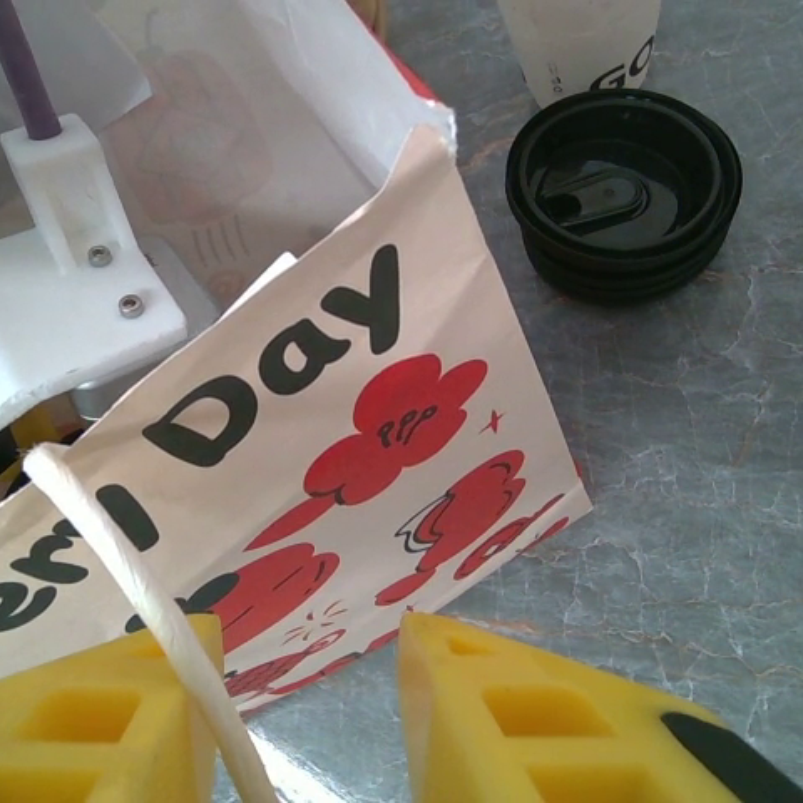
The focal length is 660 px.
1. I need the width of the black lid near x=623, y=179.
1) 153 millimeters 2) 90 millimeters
2)
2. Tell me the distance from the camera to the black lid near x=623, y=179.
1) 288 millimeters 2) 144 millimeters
1)
